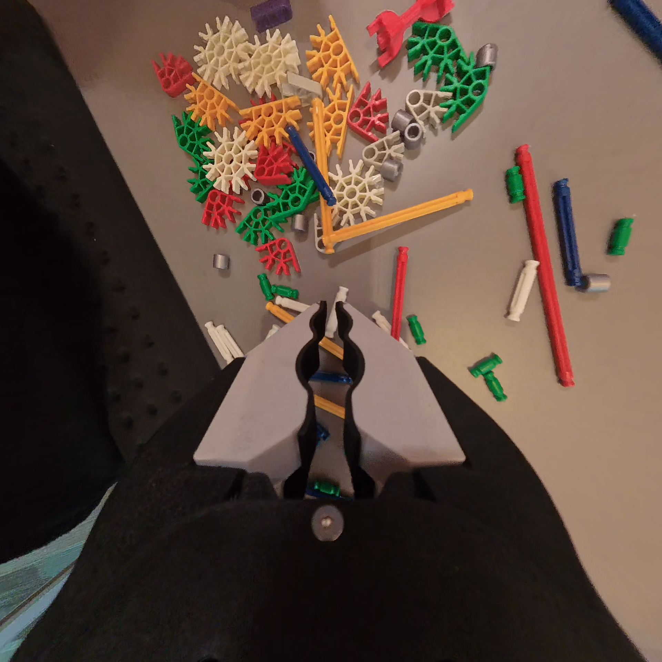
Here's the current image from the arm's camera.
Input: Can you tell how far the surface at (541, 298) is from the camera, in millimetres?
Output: I'd estimate 154 mm.
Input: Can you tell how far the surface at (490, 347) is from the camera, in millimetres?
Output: I'd estimate 163 mm.
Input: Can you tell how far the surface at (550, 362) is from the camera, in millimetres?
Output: I'd estimate 156 mm.
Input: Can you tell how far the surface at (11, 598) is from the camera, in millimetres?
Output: I'd estimate 1826 mm.
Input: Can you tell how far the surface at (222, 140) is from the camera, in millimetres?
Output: I'd estimate 172 mm.
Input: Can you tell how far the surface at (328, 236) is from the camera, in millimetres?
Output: I'd estimate 159 mm.
